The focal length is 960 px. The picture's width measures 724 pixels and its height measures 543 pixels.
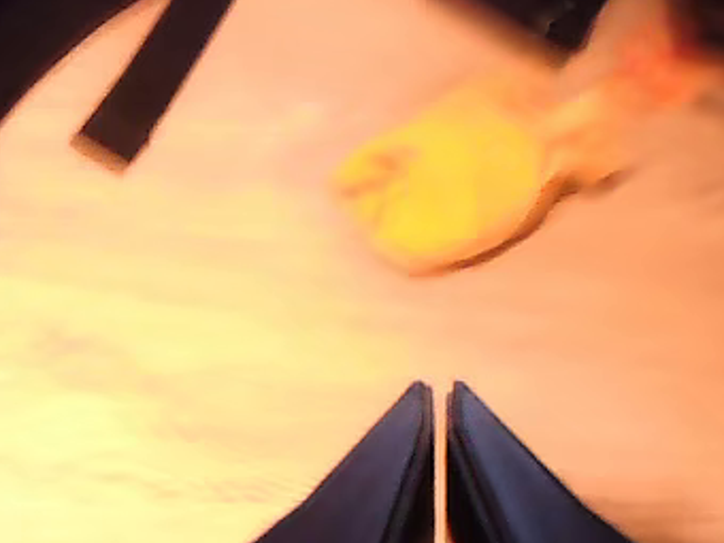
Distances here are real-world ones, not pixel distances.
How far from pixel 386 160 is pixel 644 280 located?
0.135 m

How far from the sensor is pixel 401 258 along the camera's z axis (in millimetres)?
415

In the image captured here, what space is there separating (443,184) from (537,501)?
32.7 cm

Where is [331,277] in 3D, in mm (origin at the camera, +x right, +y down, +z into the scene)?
(-13, 3, 422)

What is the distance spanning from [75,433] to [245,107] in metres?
0.168

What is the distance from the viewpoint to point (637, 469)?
0.401 metres

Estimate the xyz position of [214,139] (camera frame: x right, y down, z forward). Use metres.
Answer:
(-0.068, -0.061, 0.445)

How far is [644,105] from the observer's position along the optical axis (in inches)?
19.51

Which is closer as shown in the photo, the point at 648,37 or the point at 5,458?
the point at 5,458

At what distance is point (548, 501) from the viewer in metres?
0.096

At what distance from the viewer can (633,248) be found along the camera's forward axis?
17.83 inches

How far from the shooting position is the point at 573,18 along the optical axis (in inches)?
19.42

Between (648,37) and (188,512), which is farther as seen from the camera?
(648,37)

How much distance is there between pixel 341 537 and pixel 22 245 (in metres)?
0.346

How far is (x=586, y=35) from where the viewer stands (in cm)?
49.8

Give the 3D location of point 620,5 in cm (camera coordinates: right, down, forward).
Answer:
(14.4, -14.9, 52.3)

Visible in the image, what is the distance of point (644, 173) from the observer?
47.5 cm

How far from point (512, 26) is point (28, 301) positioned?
0.271 metres

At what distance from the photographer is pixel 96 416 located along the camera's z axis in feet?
1.240

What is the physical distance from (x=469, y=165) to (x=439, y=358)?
8.5cm
